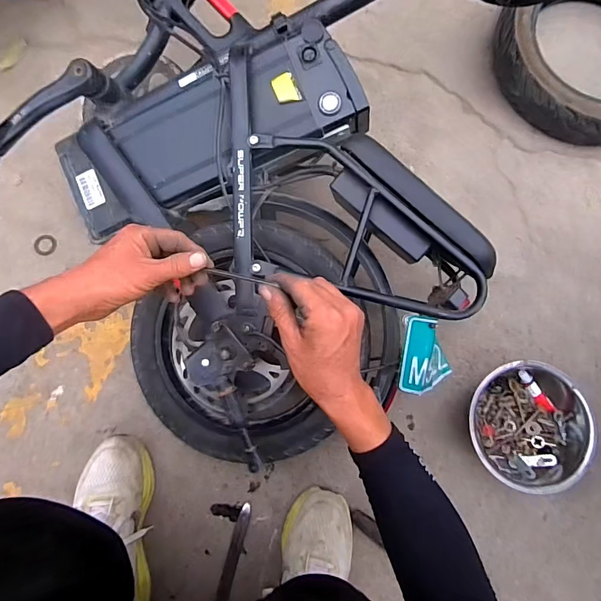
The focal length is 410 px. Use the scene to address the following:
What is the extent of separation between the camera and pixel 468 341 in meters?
0.703

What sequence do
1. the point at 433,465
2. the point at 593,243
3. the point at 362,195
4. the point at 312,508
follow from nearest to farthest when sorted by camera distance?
1. the point at 362,195
2. the point at 312,508
3. the point at 433,465
4. the point at 593,243

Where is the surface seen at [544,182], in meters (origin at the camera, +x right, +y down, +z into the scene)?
(0.443, -0.215, 0.743)

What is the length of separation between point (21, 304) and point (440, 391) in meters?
0.596

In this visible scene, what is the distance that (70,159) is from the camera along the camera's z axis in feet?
1.882

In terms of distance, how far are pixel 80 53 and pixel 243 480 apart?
32.06 inches

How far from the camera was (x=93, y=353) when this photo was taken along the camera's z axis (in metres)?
0.675

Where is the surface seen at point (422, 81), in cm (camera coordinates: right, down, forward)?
(22.9, -41.2, 76.8)

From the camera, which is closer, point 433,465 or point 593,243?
point 433,465

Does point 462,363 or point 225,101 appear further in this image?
point 462,363

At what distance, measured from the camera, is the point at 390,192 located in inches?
19.35

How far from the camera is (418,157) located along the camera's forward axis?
0.741 m

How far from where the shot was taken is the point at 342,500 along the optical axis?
2.069 ft

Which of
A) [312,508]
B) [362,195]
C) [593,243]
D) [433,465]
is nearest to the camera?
[362,195]

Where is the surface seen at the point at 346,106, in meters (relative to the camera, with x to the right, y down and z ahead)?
(0.059, -0.246, 0.519)

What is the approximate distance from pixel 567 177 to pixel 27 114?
872 millimetres

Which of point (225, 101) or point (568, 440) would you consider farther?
point (568, 440)

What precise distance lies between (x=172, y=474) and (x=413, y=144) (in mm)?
702

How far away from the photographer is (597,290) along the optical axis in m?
0.723

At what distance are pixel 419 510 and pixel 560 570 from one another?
0.455 meters

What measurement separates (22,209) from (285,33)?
0.534 m

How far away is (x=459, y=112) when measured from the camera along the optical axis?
2.526 feet

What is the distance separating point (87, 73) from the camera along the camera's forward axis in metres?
0.539
